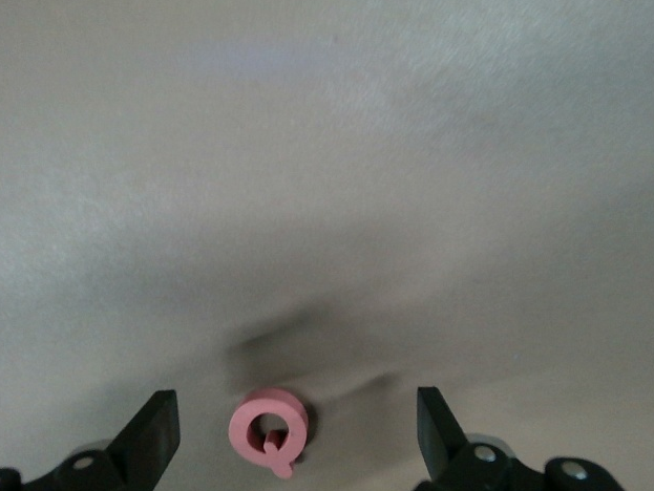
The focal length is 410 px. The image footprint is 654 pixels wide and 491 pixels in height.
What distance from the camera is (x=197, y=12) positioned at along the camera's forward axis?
148 mm

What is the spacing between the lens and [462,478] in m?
0.094

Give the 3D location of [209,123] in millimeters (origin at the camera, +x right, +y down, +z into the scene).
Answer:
(-45, -47, 154)

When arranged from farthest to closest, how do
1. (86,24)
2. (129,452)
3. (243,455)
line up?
(243,455)
(86,24)
(129,452)

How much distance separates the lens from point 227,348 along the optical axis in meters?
0.171

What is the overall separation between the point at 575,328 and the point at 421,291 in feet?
0.218

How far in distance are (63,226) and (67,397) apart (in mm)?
76

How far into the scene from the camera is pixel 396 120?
0.153 metres

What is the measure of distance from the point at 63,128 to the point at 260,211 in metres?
0.083

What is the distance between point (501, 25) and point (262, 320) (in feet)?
0.474

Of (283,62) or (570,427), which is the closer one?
(283,62)

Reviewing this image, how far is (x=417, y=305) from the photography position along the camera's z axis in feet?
0.544

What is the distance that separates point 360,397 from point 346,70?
132mm

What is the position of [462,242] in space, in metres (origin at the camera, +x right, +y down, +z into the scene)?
(0.054, -0.001, 0.161)

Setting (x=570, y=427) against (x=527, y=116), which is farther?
(x=570, y=427)

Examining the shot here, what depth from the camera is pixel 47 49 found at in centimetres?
15.1

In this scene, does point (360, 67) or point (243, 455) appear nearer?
point (360, 67)

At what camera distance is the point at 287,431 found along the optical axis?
179mm

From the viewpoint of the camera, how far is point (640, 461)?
17.7 cm

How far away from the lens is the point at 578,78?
149 millimetres

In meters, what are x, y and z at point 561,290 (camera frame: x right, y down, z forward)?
(0.095, 0.018, 0.164)

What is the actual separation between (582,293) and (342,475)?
0.424ft

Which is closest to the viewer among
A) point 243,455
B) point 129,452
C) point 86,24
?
point 129,452
